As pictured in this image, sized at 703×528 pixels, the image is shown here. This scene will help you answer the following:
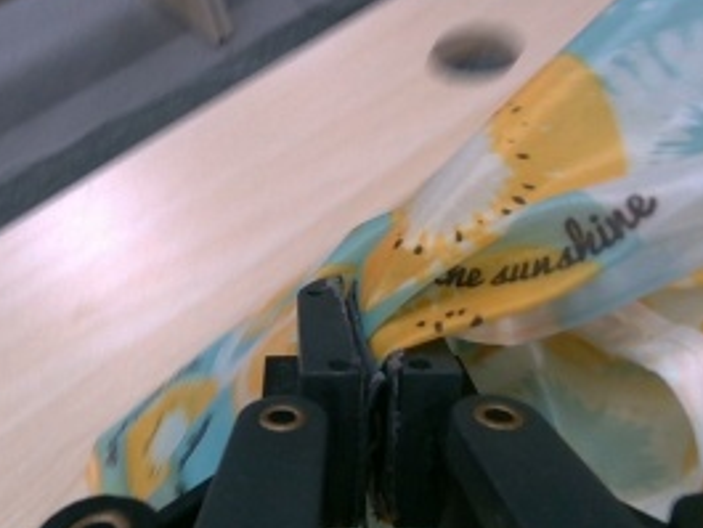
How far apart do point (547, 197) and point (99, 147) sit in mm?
1521

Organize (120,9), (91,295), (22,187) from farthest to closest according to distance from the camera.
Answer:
(120,9) > (22,187) > (91,295)

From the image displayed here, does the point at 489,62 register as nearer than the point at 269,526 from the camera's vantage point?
No

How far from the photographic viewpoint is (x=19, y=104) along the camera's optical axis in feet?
5.223

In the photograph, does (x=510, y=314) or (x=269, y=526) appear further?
(x=510, y=314)

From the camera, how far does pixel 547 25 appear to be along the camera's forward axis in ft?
1.136

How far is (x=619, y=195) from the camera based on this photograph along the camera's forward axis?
0.280 feet

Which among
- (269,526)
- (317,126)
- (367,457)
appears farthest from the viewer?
(317,126)

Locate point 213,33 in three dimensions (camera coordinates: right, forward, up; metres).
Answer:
(-0.389, 1.607, 0.646)

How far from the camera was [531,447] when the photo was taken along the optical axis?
0.067 metres

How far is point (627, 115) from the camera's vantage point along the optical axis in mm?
88

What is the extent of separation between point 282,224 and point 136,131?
4.276 ft

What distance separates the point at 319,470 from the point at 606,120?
0.214 ft

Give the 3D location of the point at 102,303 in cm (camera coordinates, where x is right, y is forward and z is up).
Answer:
(-12.2, 27.1, -1.9)

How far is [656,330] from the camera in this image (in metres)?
0.116

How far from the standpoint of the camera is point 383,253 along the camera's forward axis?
0.097 meters

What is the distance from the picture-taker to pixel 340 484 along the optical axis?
0.080 meters

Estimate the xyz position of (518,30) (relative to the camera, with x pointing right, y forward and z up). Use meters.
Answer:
(0.096, 0.348, 0.136)

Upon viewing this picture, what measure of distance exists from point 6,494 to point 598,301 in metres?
0.236

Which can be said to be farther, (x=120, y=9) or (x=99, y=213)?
(x=120, y=9)

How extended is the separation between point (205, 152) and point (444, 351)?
0.886ft

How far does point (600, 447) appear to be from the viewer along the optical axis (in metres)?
0.116

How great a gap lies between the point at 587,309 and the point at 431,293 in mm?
23
